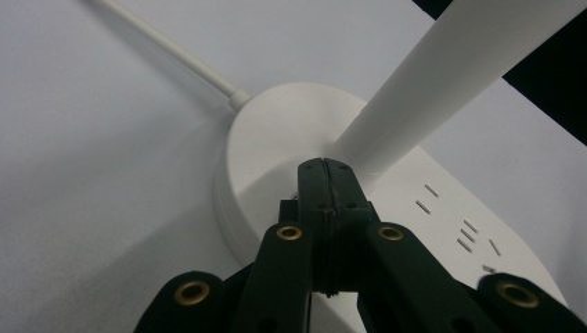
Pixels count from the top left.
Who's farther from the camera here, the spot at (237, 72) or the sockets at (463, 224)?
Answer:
spot at (237, 72)
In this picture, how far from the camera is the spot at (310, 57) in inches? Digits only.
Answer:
8.4
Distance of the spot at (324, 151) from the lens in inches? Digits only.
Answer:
5.1
